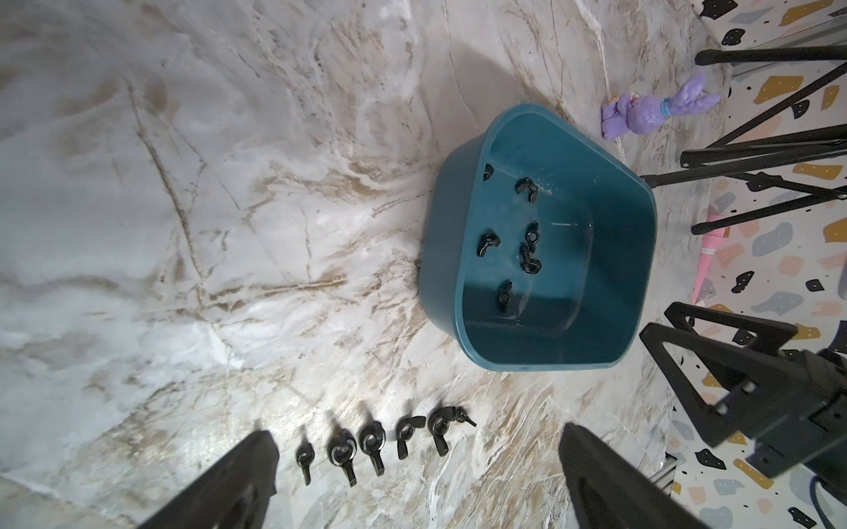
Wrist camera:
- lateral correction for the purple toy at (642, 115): Right
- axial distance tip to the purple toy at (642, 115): 268 mm
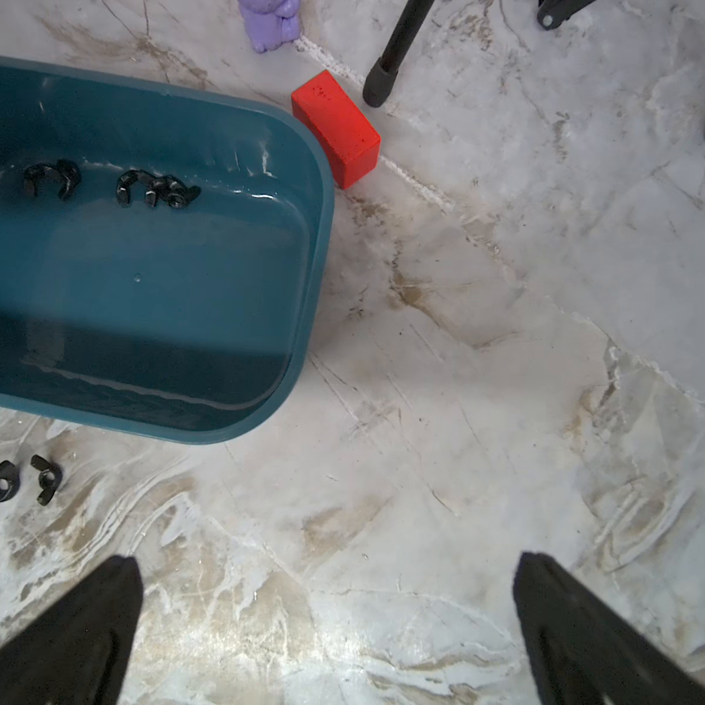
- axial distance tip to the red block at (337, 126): 212 mm
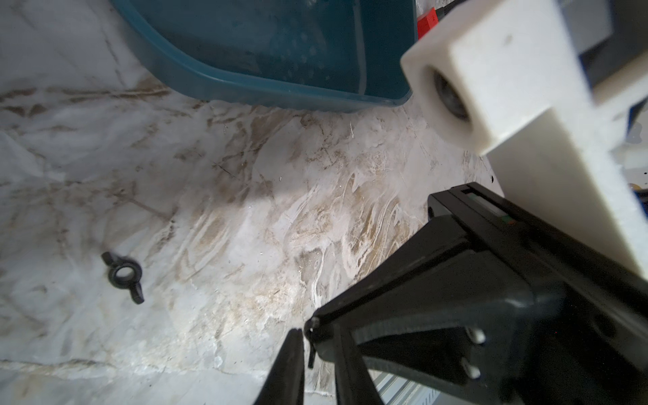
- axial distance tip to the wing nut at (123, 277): 47 mm
